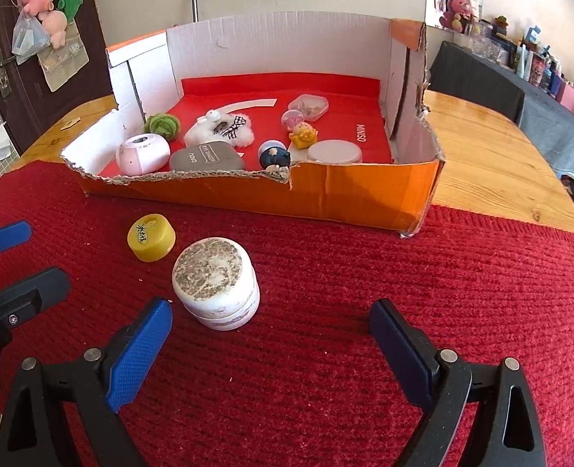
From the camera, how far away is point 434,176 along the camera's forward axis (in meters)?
0.111

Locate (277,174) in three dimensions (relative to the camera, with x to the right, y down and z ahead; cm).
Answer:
(-0.4, -2.4, 10.2)

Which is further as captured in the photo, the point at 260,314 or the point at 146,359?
the point at 260,314

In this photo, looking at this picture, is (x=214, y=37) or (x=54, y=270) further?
(x=214, y=37)

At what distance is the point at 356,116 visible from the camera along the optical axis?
23.8cm

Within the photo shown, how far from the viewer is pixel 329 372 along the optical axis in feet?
0.328

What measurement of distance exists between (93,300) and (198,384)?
8.6 cm

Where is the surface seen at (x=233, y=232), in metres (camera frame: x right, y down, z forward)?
(-0.031, 0.000, 0.149)

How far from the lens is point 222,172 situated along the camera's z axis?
0.106 m

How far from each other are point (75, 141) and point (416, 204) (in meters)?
0.265

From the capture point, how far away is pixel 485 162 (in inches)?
8.21

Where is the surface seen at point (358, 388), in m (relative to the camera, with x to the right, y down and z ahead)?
(0.032, 0.067, 0.094)

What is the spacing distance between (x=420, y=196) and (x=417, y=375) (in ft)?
0.284

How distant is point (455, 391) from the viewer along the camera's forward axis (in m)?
0.050

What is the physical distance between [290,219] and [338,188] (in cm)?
4.8

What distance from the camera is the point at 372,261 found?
0.133 m

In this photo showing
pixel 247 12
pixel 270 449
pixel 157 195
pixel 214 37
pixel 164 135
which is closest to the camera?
pixel 270 449

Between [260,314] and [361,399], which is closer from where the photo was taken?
[361,399]

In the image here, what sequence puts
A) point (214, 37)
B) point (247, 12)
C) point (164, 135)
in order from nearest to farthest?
point (164, 135) < point (214, 37) < point (247, 12)

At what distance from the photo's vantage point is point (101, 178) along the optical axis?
12.9 centimetres

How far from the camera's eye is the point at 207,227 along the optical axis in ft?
0.501

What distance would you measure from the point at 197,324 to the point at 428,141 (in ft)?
0.517

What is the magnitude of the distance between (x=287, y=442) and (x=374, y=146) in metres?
0.210
